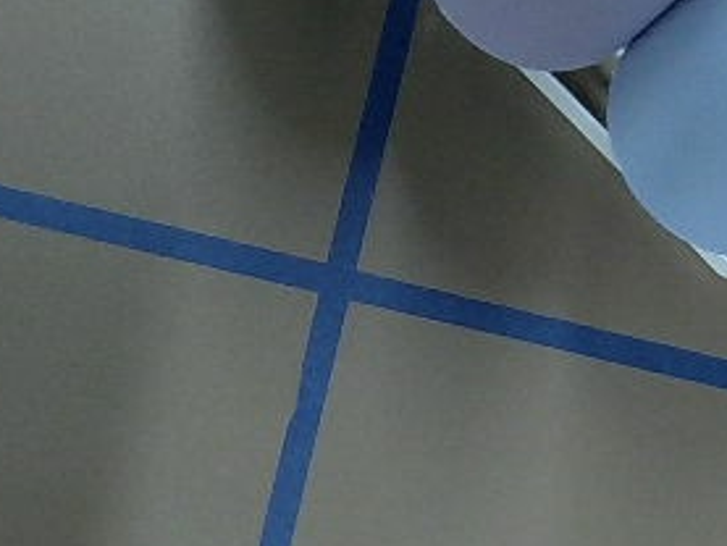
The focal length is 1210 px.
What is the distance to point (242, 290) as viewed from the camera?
396 mm

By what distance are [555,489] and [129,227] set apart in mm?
164

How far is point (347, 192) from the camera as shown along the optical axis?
1.323 feet

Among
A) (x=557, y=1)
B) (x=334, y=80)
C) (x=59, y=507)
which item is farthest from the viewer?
(x=334, y=80)

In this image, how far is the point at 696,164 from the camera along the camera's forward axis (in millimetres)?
316

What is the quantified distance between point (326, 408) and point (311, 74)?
11.1cm

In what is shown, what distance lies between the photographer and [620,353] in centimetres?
40.5

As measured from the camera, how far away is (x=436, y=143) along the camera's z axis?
40.8cm

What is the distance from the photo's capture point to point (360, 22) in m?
0.41

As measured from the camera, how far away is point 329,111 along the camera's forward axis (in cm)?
40.6

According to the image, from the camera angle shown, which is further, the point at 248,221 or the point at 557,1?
the point at 248,221

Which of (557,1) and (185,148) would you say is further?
(185,148)

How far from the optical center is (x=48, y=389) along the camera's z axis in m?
0.39

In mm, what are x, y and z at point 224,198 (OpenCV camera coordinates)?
(-45, -24, 399)

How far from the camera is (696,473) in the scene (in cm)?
40.3

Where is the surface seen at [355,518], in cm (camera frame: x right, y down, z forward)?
(-0.3, 8.0, 39.0)

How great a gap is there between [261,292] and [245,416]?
4.0 centimetres

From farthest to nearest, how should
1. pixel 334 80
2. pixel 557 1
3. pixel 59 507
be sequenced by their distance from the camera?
pixel 334 80 → pixel 59 507 → pixel 557 1

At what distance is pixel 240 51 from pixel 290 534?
0.16 meters

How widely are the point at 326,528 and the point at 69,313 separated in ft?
0.35

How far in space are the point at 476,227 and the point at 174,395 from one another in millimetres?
114

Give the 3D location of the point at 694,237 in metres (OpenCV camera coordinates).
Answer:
(0.094, -0.010, 0.343)
